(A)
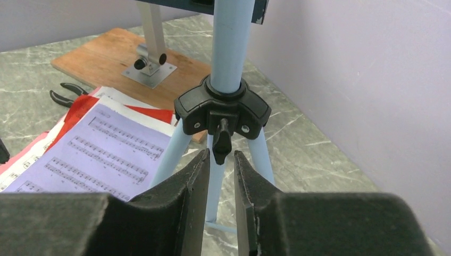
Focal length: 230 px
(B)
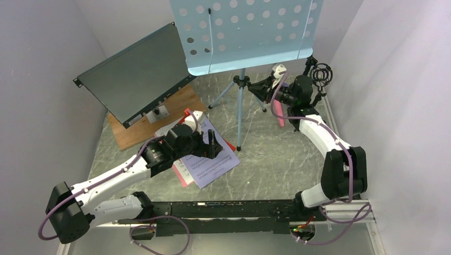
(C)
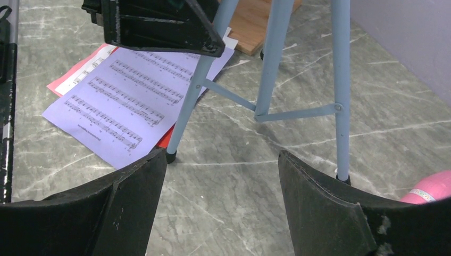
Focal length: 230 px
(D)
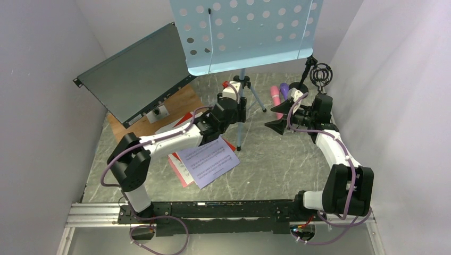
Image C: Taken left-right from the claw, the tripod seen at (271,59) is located 1.9 inches to the right.
